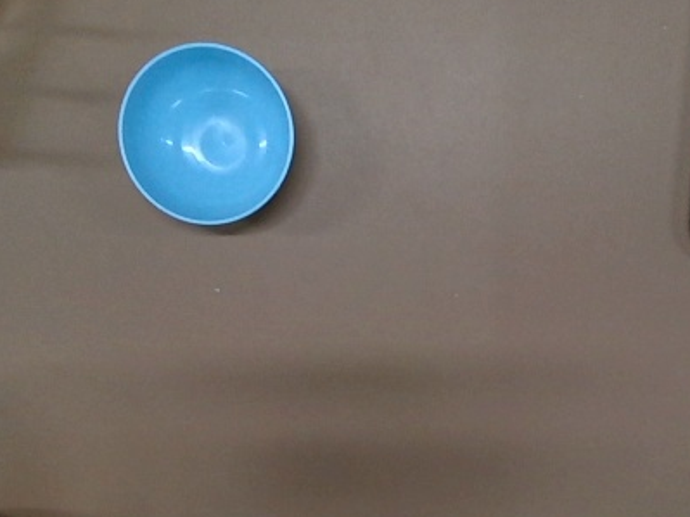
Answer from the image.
Operator: If I add a logo on one half, which half makes it overlap the blue bowl at pixel (206, 120), right or left?
Robot: left
Operator: Does the blue bowl at pixel (206, 120) come before or after the image centre in a right-to-left scan?
Robot: after
